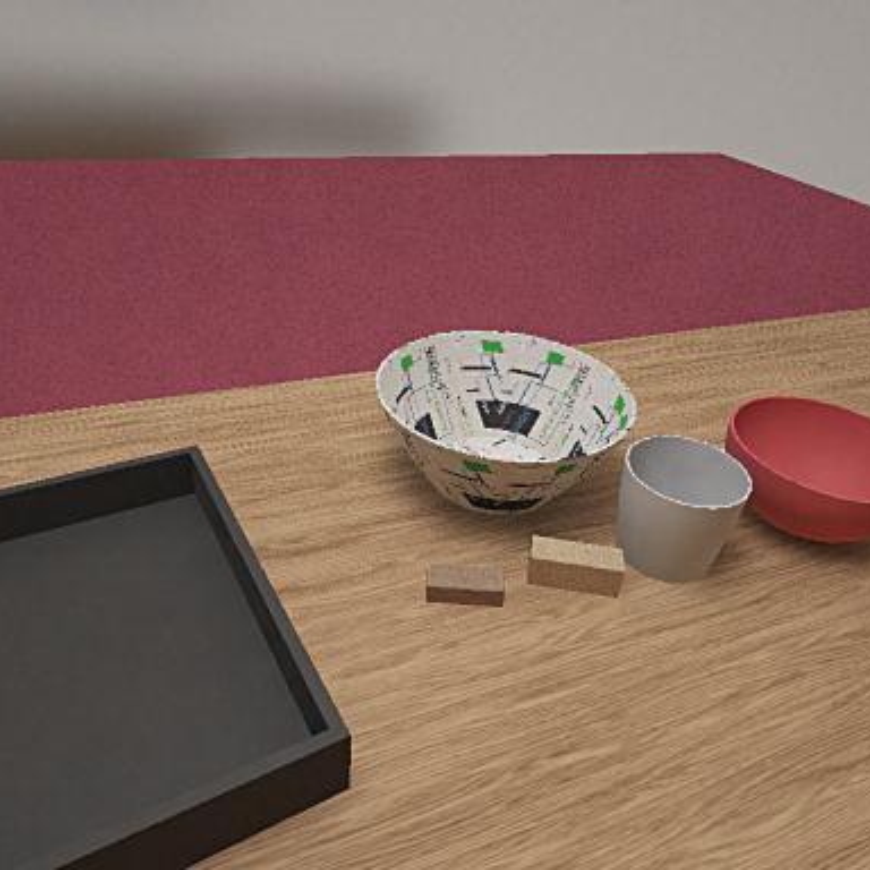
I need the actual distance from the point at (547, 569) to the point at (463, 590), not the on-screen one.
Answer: 7 centimeters.
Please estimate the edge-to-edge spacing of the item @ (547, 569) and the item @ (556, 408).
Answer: 4 centimeters.
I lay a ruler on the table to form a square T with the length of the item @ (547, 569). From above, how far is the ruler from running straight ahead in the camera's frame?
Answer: 9°.
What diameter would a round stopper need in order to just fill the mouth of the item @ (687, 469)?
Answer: 10 centimeters.
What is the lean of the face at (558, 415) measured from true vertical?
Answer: 31°.
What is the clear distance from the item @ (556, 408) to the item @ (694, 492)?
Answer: 1 centimeter.
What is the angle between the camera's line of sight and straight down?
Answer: 57°.
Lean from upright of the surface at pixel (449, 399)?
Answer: 32°.
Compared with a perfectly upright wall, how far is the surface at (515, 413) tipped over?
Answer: 33°.
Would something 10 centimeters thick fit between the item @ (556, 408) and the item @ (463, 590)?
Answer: No.
